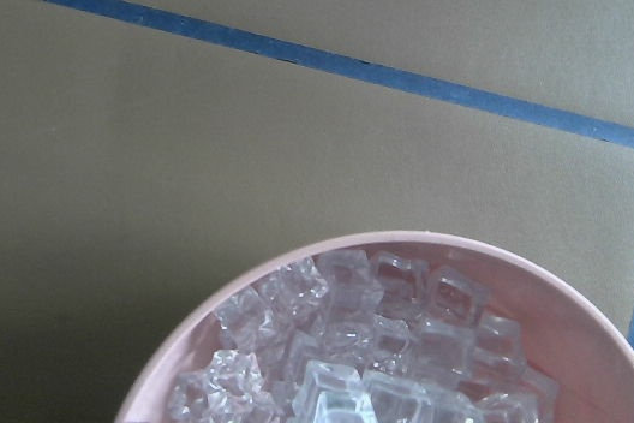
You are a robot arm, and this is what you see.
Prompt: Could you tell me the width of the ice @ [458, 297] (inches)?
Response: approx. 1.0 in

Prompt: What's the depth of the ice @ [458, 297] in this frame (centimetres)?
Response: approx. 23.7 cm

